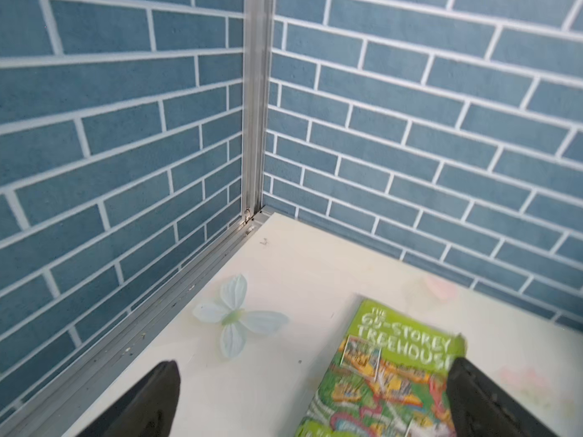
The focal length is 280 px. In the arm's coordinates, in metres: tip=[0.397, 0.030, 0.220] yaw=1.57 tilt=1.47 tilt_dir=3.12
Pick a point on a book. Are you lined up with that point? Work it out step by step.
Book: pixel (380, 394)
Spot straight below the gripper: below the picture
Gap right in the picture ≈ 0.101 m
Gap up in the picture ≈ 0.083 m
Picture right, in the arm's axes = (cos(yaw), sin(yaw)) = (cos(1.57), sin(1.57)) = (0.001, 1.000)
Picture up, in the arm's axes = (-sin(yaw), cos(yaw)) = (-1.000, 0.001)
Move = gap right × picture right + gap up × picture up = 0.101 × (0.001, 1.000) + 0.083 × (-1.000, 0.001) = (-0.083, 0.101) m
New position = tip + move = (0.397, 0.030) + (-0.083, 0.101) = (0.314, 0.131) m
Length of the move = √((-0.083)² + 0.101²) = 0.131 m
Lined up (within 0.02 m)? 0.131 ≥ 0.02, so no
